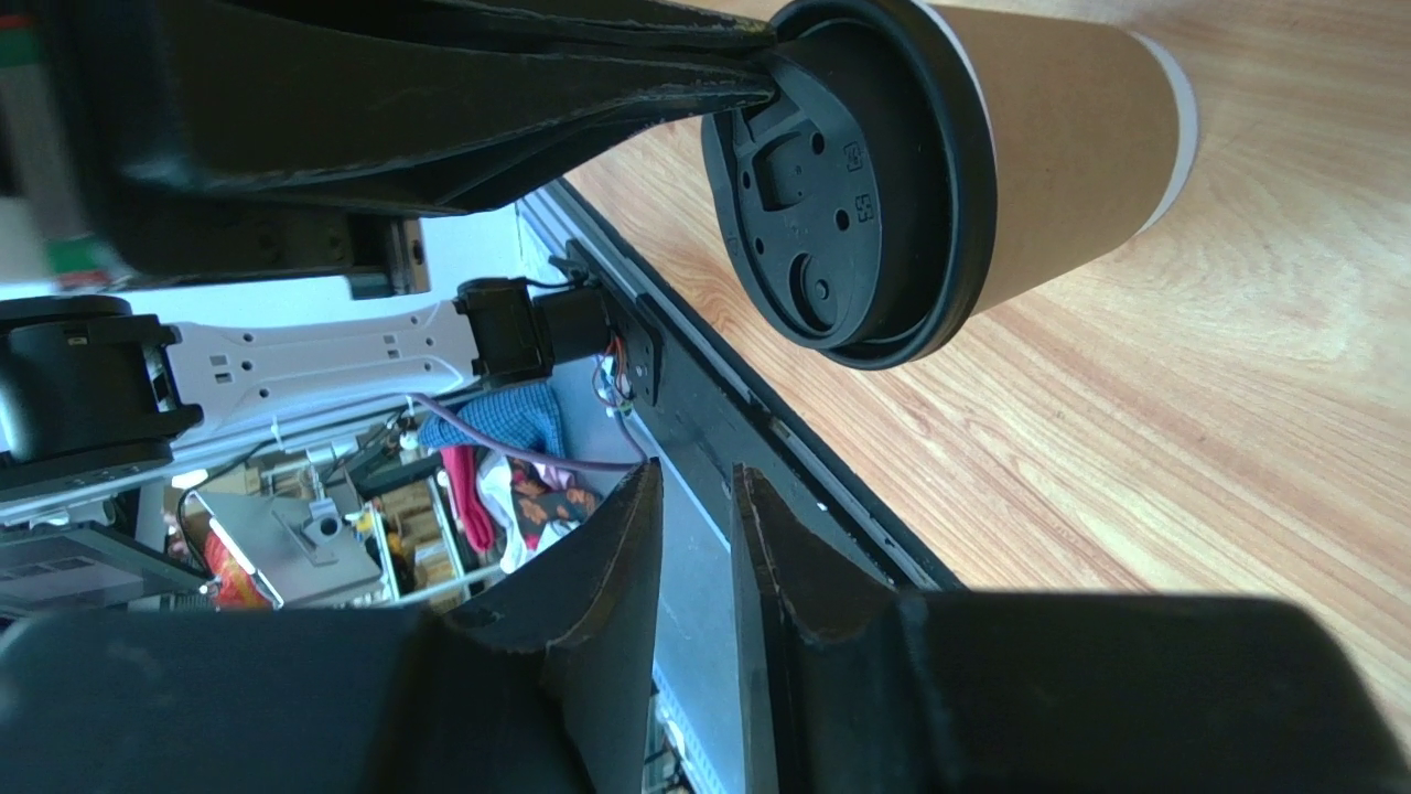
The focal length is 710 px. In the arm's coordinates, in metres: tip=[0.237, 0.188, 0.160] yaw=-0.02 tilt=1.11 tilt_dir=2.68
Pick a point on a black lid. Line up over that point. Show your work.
Black lid: at (850, 167)
Going straight down, the gripper lands at: (1140, 334)
Offset right in the picture: about -0.006 m
Offset up in the picture: about 0.059 m
Picture right, in the arm's axes = (cos(yaw), sin(yaw)) = (cos(-0.02), sin(-0.02)) = (1.000, -0.020)
Picture up, in the arm's axes = (-sin(yaw), cos(yaw)) = (0.020, 1.000)
Move = offset right * picture right + offset up * picture up = -0.006 * (1.000, -0.020) + 0.059 * (0.020, 1.000) = (-0.005, 0.059) m
Goal = tip + move = (0.237, 0.188) + (-0.005, 0.059) = (0.232, 0.247) m
Length of the move = sqrt((-0.005)^2 + 0.059^2) = 0.059 m
Lined up before moving (within 0.02 m)? 0.059 >= 0.02, so no
